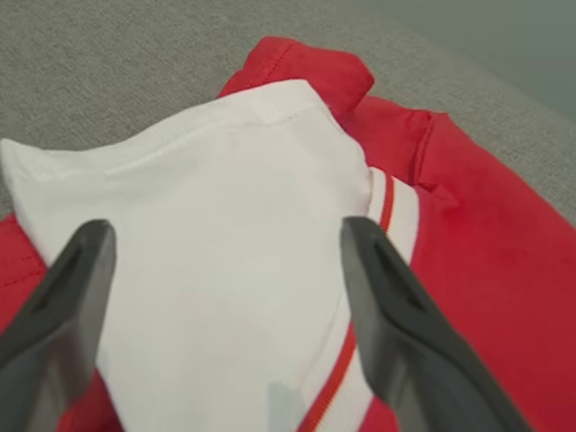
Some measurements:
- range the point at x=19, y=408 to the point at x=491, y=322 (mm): 168
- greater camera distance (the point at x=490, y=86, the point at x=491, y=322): point at x=490, y=86
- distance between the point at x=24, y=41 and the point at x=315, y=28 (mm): 162
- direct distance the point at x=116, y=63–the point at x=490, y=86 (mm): 204
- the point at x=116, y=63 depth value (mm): 262
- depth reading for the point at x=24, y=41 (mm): 259
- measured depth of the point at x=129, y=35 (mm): 281
